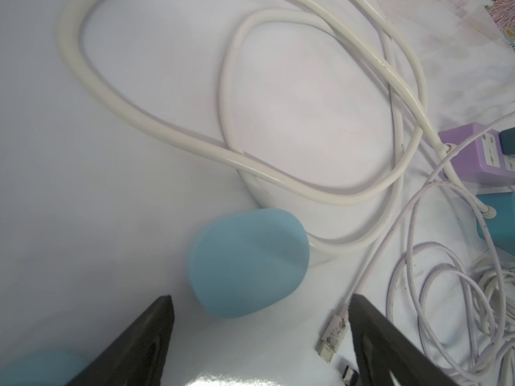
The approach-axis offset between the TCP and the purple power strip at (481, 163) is 13cm.
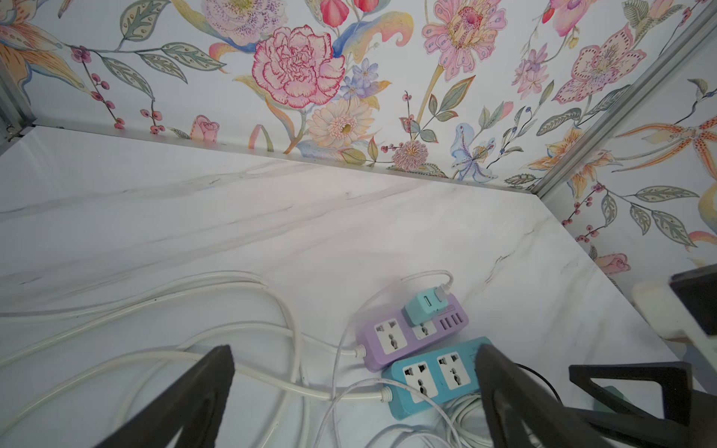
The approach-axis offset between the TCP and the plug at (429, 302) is 16cm.
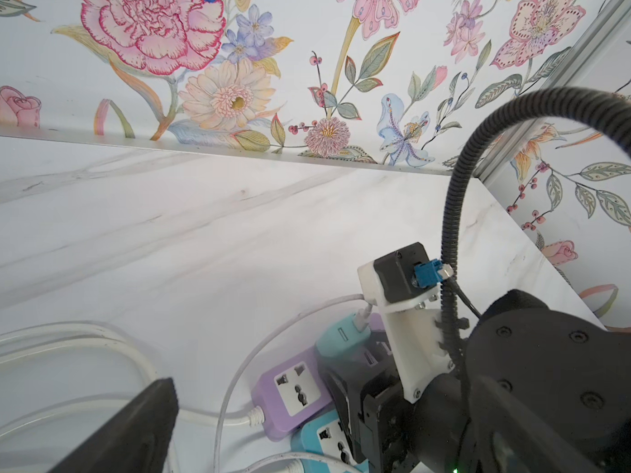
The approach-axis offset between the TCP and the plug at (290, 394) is 11cm.
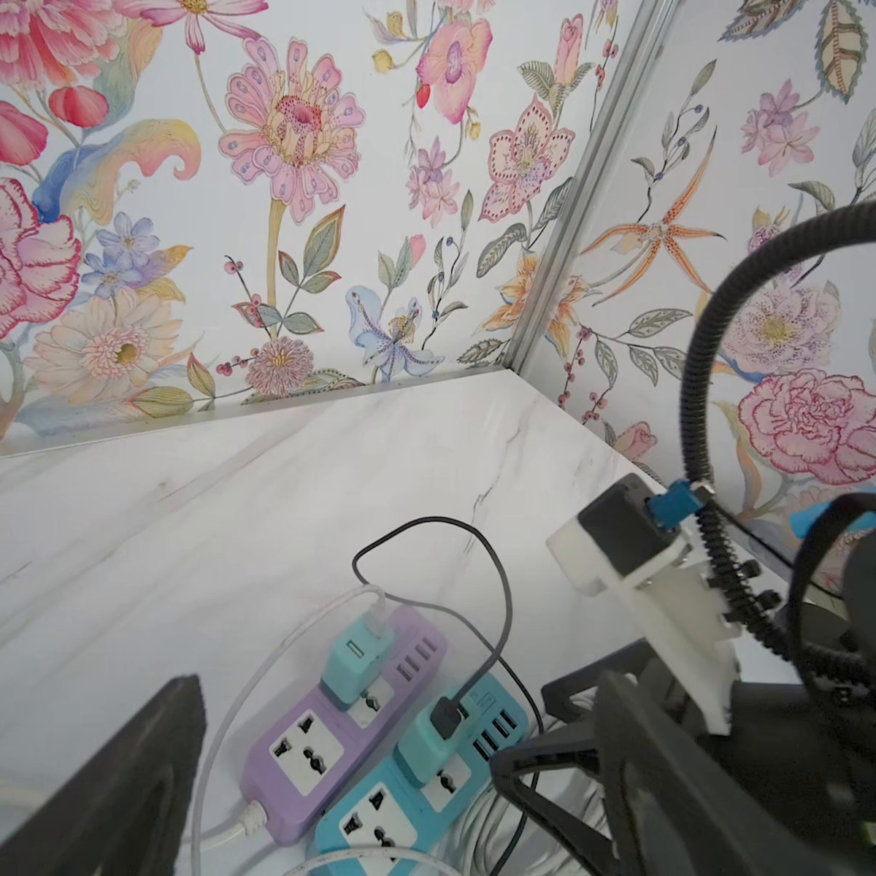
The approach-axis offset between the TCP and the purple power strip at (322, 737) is 13cm.
